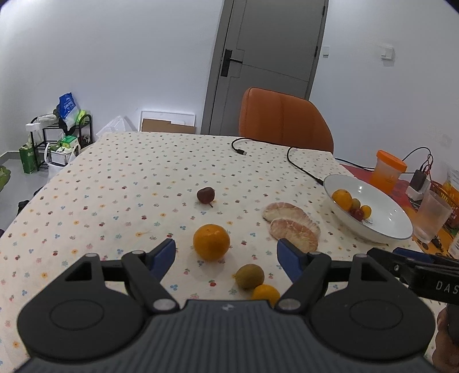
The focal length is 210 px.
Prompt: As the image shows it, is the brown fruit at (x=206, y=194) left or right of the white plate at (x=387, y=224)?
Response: left

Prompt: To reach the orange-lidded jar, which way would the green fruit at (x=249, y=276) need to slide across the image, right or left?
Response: right

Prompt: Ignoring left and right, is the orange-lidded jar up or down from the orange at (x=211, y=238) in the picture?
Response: up

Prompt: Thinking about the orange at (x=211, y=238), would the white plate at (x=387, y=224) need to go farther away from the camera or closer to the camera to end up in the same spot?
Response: closer

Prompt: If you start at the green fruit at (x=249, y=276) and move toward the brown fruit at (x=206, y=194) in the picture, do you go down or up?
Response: up

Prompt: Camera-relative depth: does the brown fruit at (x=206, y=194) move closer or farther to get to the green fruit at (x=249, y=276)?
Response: closer

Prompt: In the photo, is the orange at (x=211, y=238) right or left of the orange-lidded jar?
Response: left

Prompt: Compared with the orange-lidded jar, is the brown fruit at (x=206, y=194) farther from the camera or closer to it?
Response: closer

